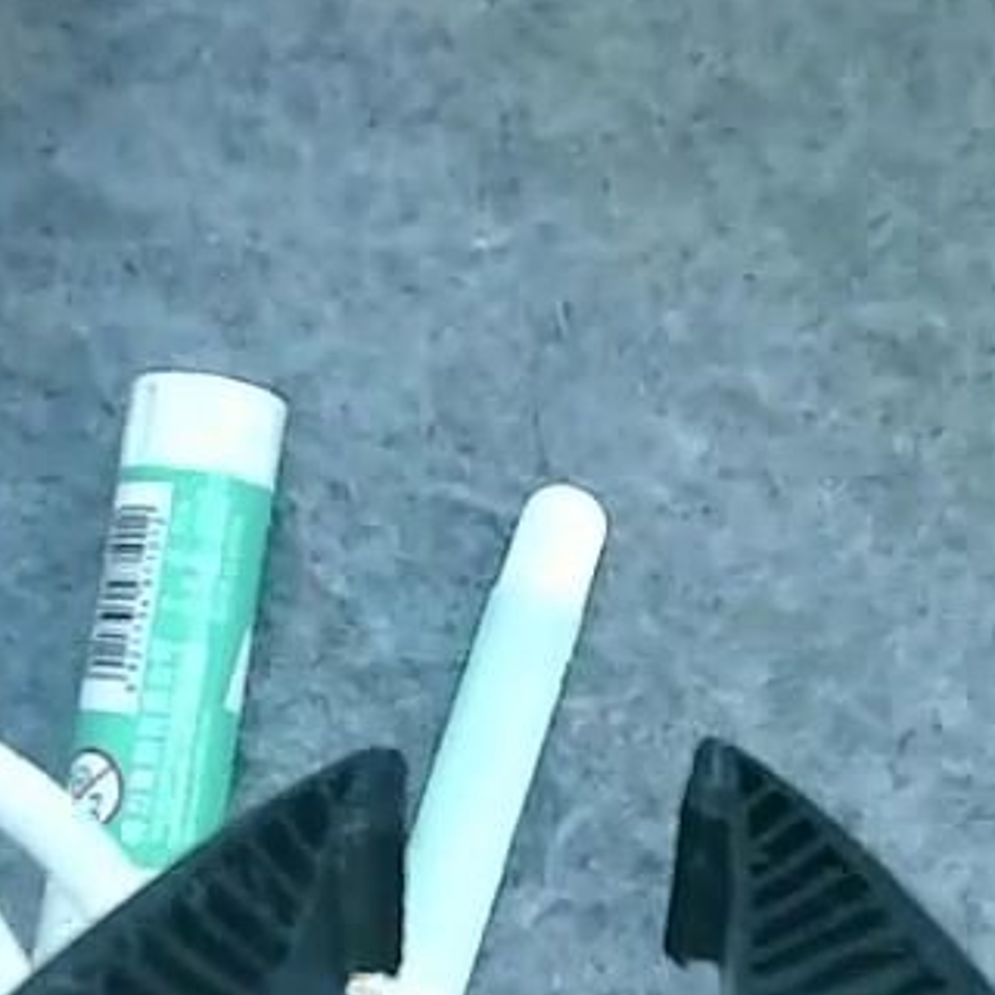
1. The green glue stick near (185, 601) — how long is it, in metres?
0.058
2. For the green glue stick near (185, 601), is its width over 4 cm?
no
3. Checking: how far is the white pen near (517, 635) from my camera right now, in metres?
0.172
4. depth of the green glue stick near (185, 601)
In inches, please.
6.6
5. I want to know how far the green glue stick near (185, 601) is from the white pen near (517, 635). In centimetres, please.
4.0
